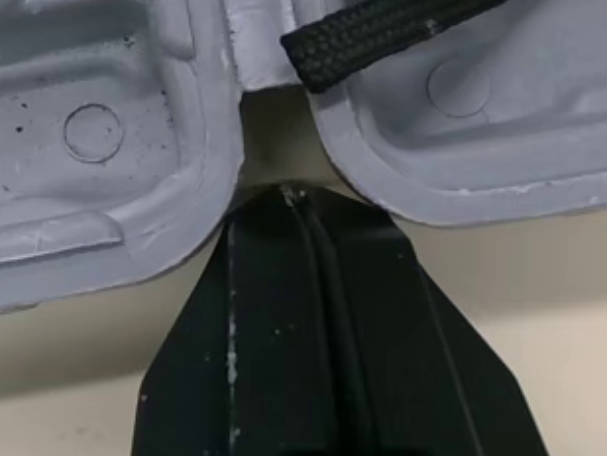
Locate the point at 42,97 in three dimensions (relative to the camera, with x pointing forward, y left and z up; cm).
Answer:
(9.7, 3.4, 1.7)

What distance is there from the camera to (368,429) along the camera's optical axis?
0.208 ft

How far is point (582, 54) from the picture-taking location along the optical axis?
100 mm

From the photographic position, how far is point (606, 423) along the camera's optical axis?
0.332 feet

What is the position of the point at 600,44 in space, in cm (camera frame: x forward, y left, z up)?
(10.0, -3.8, 2.4)

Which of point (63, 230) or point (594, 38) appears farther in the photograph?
point (594, 38)

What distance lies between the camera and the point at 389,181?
0.080 m

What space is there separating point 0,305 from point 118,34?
39 mm

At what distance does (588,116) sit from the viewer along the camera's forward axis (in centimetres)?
9.6

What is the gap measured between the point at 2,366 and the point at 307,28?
59 millimetres

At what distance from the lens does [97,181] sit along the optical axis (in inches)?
3.80

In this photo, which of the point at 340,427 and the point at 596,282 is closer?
the point at 340,427

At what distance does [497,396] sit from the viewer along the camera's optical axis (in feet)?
0.223

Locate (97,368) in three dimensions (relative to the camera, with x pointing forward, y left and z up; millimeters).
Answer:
(100, 27, -18)

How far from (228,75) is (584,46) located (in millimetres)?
49

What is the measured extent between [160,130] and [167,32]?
0.019 metres

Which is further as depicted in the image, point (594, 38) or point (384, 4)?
point (594, 38)

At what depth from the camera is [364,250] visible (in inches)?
3.29

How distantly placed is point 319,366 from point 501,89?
50 millimetres

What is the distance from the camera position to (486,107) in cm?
9.9
